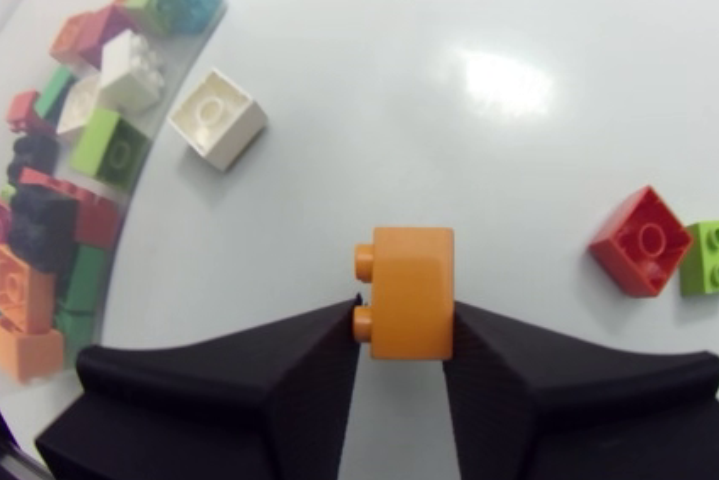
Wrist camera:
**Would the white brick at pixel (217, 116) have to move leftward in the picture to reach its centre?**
No

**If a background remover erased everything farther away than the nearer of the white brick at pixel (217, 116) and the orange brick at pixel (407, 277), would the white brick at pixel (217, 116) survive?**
No

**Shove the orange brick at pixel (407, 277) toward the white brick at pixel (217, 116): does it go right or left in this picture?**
Left

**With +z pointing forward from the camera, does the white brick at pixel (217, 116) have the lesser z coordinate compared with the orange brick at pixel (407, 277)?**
No

